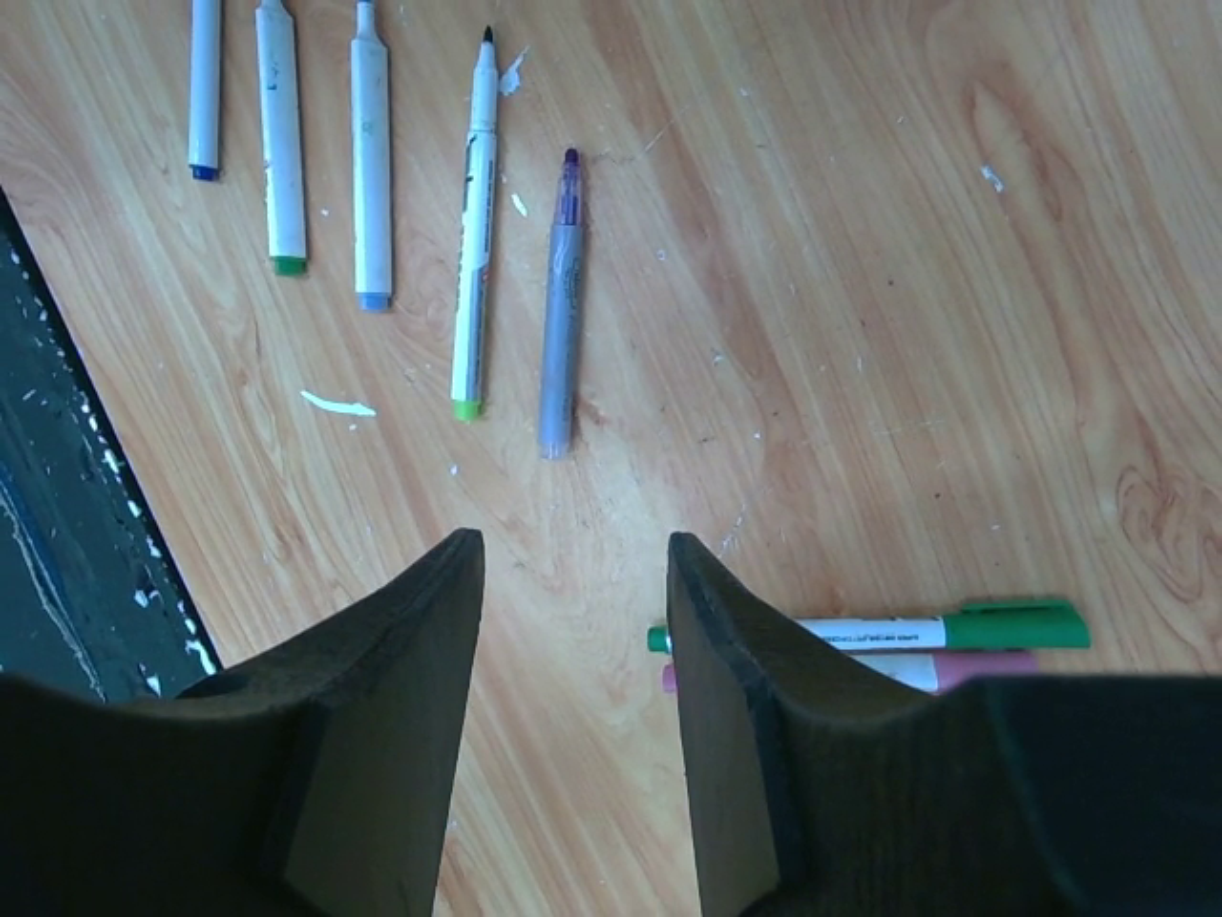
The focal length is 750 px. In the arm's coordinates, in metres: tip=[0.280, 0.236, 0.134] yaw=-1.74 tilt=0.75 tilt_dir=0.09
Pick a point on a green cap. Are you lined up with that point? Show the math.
Green cap: at (1020, 621)
Going straight down, the gripper lands at: (665, 460)
Offset right in the picture ≈ 0.116 m
Offset up in the picture ≈ -0.046 m
Picture right, in the arm's axes = (cos(yaw), sin(yaw)) = (cos(-1.74), sin(-1.74)) = (-0.168, -0.986)
Picture up, in the arm's axes = (-sin(yaw), cos(yaw)) = (0.986, -0.168)
Move = offset right · picture right + offset up · picture up = 0.116 · (-0.168, -0.986) + (-0.046) · (0.986, -0.168) = (-0.065, -0.107) m
Target = tip + move = (0.280, 0.236) + (-0.065, -0.107) = (0.215, 0.129) m
Distance to move = √((-0.065)² + (-0.107)²) = 0.125 m
Lined up (within 0.02 m)? 0.125 ≥ 0.02, so no
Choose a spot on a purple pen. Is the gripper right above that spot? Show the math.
Purple pen: at (562, 325)
Going straight down, the gripper lands at: (665, 460)
Offset right in the picture ≈ -0.034 m
Offset up in the picture ≈ 0.047 m
Picture right, in the arm's axes = (cos(yaw), sin(yaw)) = (cos(-1.74), sin(-1.74)) = (-0.168, -0.986)
Picture up, in the arm's axes = (-sin(yaw), cos(yaw)) = (0.986, -0.168)
Move = offset right · picture right + offset up · picture up = -0.034 · (-0.168, -0.986) + 0.047 · (0.986, -0.168) = (0.052, 0.026) m
Target = tip + move = (0.280, 0.236) + (0.052, 0.026) = (0.332, 0.262) m
Distance to move = √(0.052² + 0.026²) = 0.058 m
Lined up (within 0.02 m)? 0.058 ≥ 0.02, so no
